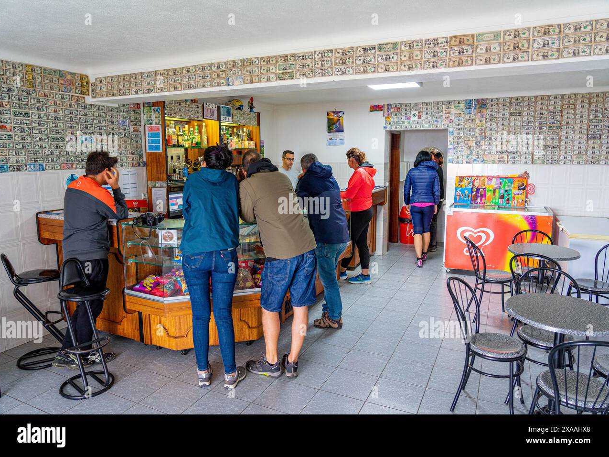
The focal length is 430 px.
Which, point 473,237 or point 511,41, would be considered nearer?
point 511,41

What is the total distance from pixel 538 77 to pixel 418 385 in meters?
4.19

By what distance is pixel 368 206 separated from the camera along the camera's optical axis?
18.9 feet

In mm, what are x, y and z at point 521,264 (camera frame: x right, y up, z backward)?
(2409, -400, -4766)

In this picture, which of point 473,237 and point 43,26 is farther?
point 473,237

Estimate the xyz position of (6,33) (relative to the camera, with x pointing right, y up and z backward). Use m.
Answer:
(-2.43, 1.59, -3.50)

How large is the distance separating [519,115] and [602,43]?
12.1 feet

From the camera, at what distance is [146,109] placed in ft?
17.8

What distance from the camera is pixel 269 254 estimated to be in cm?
320

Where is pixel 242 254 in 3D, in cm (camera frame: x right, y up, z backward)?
(-56, -23, -387)

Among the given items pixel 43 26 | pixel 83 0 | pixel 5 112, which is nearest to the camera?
pixel 83 0

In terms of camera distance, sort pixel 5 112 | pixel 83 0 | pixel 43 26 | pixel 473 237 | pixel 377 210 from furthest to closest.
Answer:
1. pixel 377 210
2. pixel 473 237
3. pixel 5 112
4. pixel 43 26
5. pixel 83 0

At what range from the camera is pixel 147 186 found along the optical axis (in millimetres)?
5610

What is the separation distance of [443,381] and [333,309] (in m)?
1.31

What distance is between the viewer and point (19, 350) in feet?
13.1

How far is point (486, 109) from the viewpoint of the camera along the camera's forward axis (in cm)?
671

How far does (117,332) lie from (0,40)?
9.03 feet

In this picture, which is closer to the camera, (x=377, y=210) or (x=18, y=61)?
(x=18, y=61)

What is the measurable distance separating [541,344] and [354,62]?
2.64 metres

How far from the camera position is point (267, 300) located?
10.7 ft

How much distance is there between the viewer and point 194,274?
10.1 feet

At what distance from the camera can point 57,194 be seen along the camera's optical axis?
15.0ft
